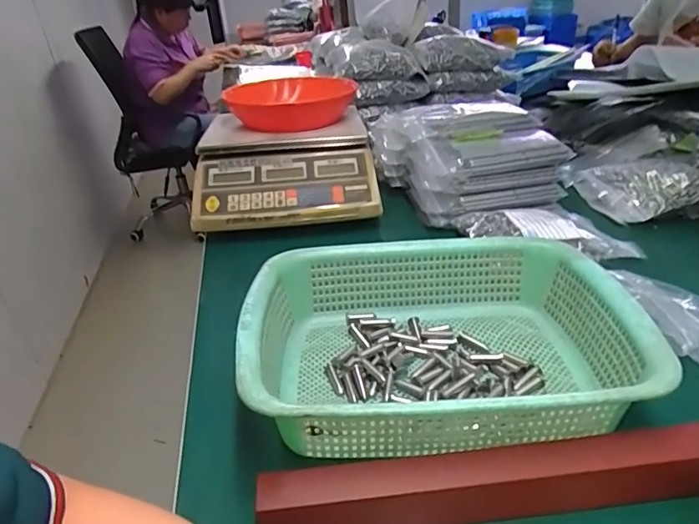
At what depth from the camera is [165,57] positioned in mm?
1753

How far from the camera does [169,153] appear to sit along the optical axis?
2.080m

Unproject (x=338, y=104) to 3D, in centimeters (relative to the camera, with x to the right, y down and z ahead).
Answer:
(-1.6, -23.5, 75.1)

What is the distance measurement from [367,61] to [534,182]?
1.485 feet

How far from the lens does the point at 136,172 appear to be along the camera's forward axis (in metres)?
2.067

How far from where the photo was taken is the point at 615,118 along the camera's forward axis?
824 millimetres

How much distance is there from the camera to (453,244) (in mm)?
488

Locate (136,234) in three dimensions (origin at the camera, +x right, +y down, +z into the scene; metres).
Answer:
(-0.971, -0.124, 2.297)

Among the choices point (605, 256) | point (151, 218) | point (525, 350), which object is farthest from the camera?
point (151, 218)

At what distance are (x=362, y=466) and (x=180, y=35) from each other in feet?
6.092

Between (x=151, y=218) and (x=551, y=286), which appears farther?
(x=151, y=218)

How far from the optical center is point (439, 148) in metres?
0.676

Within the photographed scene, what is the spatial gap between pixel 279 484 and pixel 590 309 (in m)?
0.287

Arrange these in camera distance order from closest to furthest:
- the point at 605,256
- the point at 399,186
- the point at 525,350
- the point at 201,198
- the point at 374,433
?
1. the point at 374,433
2. the point at 525,350
3. the point at 605,256
4. the point at 201,198
5. the point at 399,186

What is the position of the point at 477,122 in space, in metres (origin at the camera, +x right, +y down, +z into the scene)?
(0.179, -0.196, 0.705)

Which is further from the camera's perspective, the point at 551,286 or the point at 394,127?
the point at 394,127

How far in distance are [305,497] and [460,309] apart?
0.261 meters

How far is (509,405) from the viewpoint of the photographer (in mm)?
302

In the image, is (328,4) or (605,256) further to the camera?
(328,4)

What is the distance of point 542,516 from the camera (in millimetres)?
321

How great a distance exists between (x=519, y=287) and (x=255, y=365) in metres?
0.283

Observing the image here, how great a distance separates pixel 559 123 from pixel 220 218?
2.044 ft

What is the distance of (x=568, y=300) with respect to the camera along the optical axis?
454 millimetres
